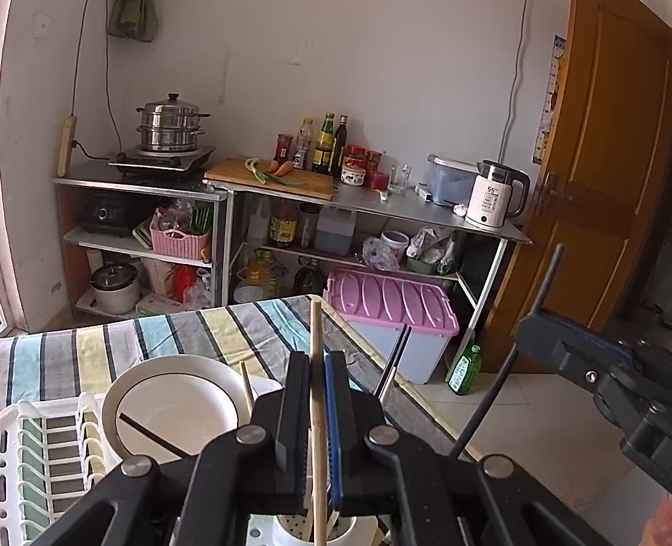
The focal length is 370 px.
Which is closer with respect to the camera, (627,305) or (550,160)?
(550,160)

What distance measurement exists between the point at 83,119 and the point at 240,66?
2.366 ft

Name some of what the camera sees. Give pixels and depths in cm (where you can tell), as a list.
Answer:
- wooden chopstick (316, 346)
- pink-lidded bin (393, 322)
- white dish rack (41, 454): 26.4 cm
- wooden door (607, 171): 123.6 cm
- white plate (174, 412): 32.6 cm
- striped cloth (53, 346): 40.8 cm

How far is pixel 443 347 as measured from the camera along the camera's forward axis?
4.670 ft

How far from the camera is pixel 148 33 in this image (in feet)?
4.094

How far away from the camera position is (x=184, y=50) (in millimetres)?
1336

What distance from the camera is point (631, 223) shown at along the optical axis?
1366 millimetres

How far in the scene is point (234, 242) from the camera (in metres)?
1.395

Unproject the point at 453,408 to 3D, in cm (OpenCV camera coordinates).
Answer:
(50.4, 57.8, 145.1)

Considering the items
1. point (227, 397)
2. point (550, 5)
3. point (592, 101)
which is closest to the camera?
point (227, 397)

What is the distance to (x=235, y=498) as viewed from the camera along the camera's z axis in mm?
61

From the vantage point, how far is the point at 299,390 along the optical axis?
98 mm

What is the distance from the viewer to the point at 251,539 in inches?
10.56

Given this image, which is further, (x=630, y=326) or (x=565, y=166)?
(x=630, y=326)

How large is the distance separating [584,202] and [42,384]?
1.783 m

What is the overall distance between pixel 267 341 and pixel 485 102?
150.5 cm

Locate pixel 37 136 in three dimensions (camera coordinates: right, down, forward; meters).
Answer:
(-1.056, -0.484, 0.928)

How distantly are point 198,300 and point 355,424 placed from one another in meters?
1.539
